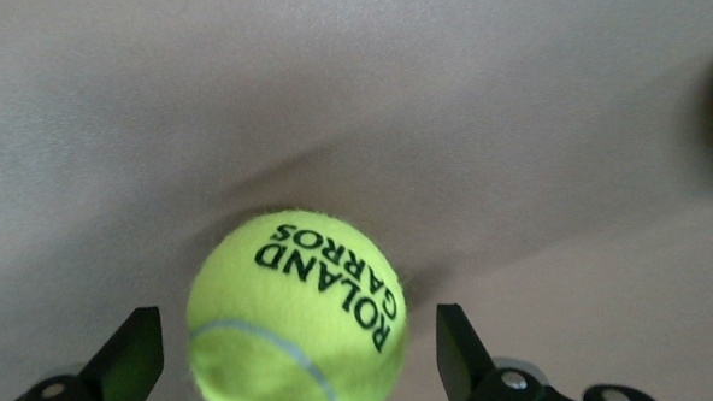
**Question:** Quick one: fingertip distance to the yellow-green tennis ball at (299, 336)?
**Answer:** about 45 mm

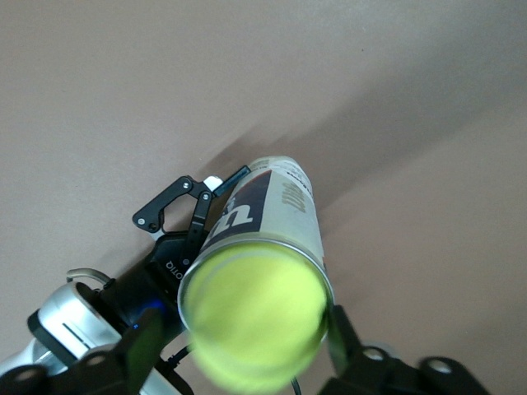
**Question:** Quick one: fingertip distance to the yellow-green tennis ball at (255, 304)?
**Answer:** about 33 mm

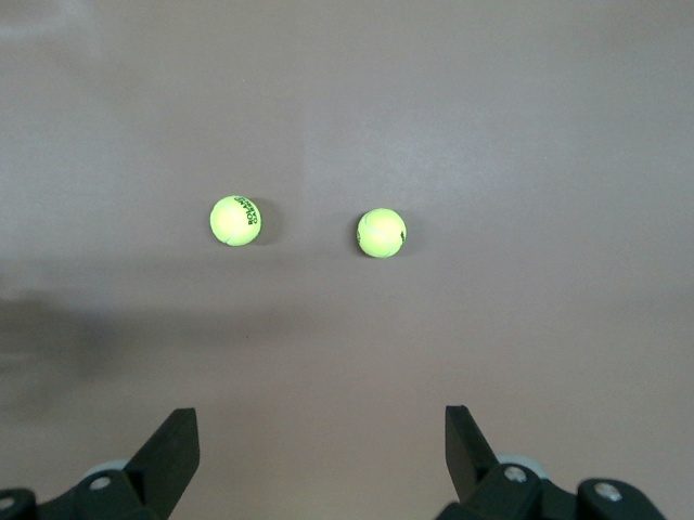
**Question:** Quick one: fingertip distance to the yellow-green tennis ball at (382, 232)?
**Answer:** about 413 mm

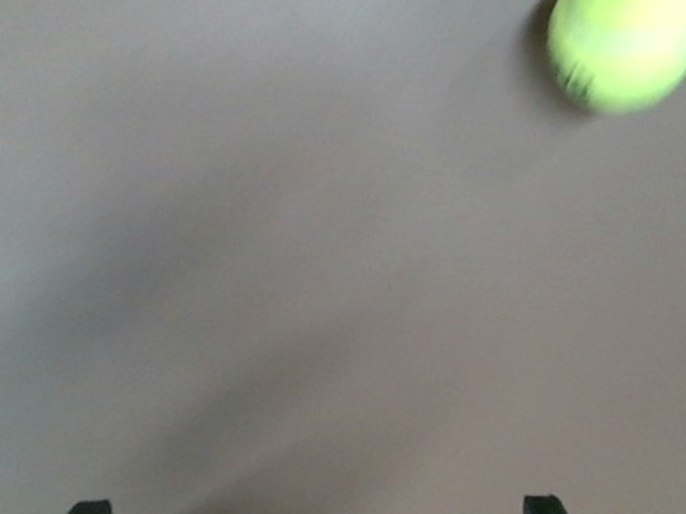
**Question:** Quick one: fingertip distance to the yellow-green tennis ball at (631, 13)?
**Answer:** about 242 mm

